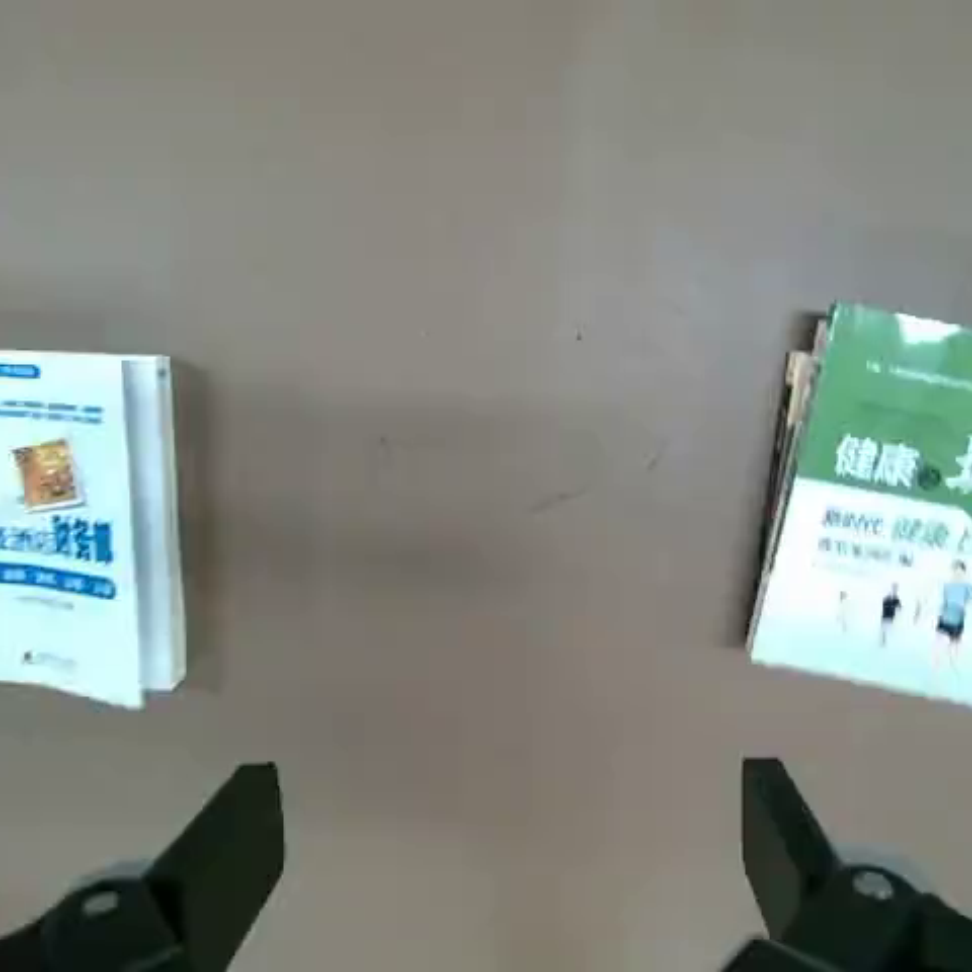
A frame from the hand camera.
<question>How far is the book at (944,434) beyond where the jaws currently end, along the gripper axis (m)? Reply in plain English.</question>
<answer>Depth-wise, along the approach, the book at (944,434) lies in front of the fingers by 0.349 m.</answer>
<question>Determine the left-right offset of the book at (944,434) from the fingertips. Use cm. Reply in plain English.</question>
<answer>The side-to-side move that centers the gripper on the book at (944,434) is 25.0 cm to the right.</answer>
